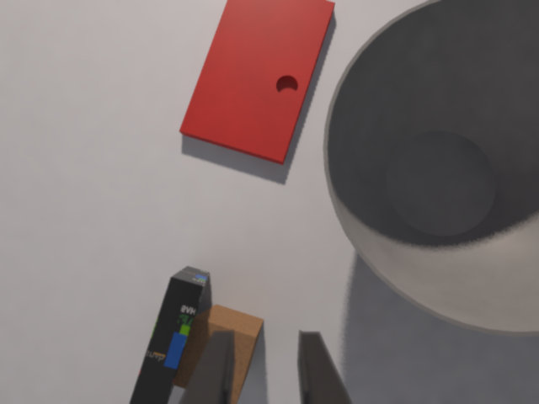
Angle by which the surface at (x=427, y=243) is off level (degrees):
44
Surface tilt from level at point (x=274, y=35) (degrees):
0
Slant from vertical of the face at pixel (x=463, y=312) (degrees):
19
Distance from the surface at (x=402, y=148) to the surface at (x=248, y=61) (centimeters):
15.4
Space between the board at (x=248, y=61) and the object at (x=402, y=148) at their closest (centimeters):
5.7
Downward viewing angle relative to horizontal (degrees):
81
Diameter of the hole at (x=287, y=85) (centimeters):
1.9
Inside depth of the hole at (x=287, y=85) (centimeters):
0.6
